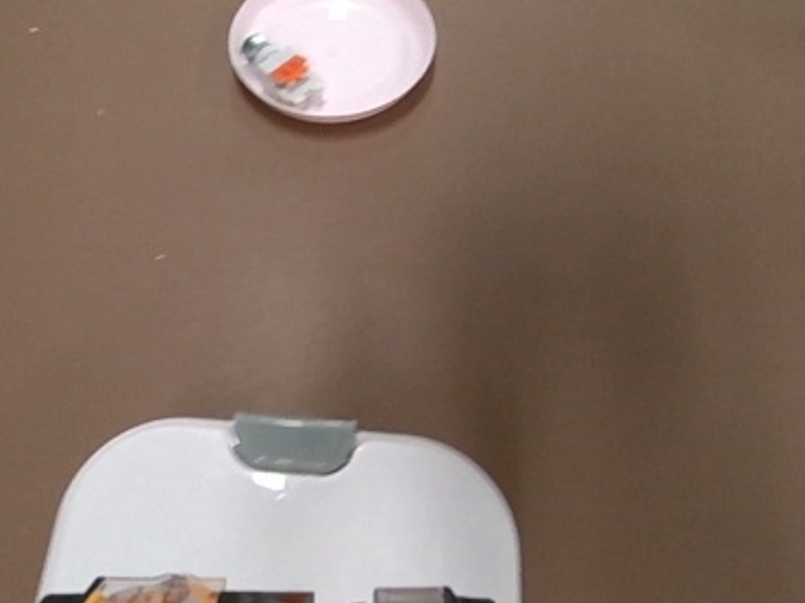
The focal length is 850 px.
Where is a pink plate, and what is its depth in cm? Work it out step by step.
Location: (353, 18)
Edges: (229, 42), (436, 42)
Size in pixels = 436 - 229 = 207 px
Actual size: about 18.7 cm
Distance from the camera = focal length * actual size / size in pixels = 850 * 18.7 / 207 = 76.8 cm
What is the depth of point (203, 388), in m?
0.63
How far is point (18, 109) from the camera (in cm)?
75.5
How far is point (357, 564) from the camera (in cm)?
42.1
